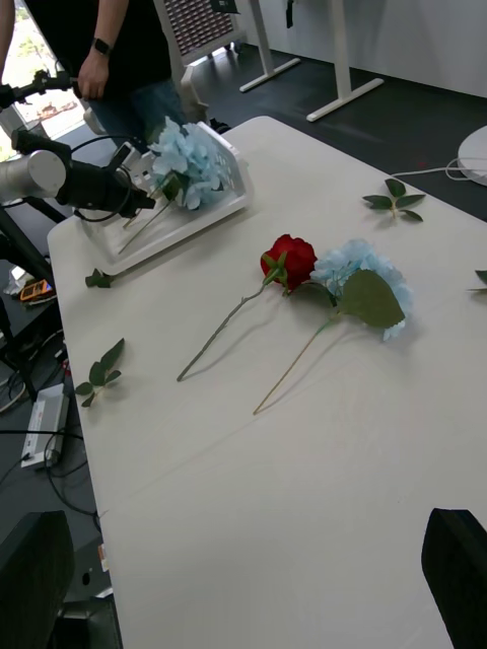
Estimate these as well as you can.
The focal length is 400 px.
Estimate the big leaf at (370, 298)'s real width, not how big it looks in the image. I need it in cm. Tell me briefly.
In reality, the big leaf at (370, 298) is 8.9 cm wide.
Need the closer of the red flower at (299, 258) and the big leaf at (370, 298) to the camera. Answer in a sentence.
When the red flower at (299, 258) and the big leaf at (370, 298) are compared by distance to the camera, the closer is the big leaf.
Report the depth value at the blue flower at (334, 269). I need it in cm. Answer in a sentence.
In this image, the depth of the blue flower at (334, 269) is roughly 59.4 cm.
